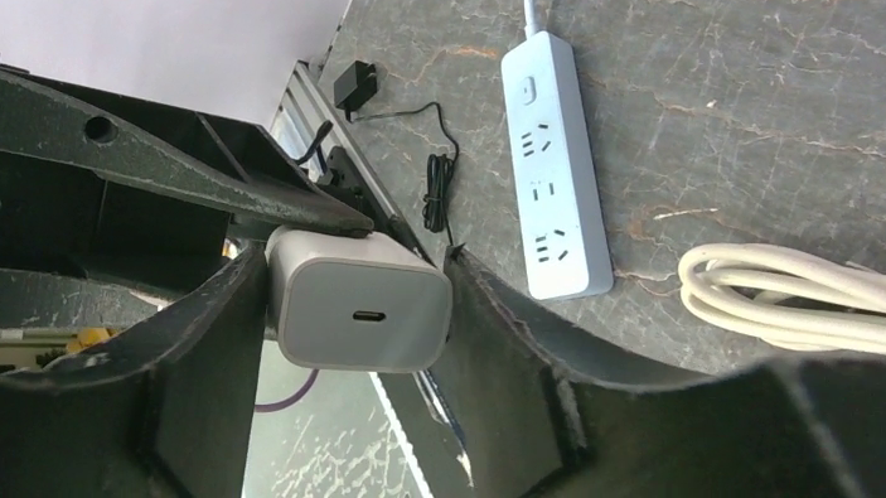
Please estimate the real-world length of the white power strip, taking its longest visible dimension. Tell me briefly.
About 17.2 cm.
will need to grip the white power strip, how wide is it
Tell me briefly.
Maybe 4.8 cm.
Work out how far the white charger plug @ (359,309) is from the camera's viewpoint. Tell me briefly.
Looks like 12.8 cm.
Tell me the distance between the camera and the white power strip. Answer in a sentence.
Its depth is about 32.1 cm.
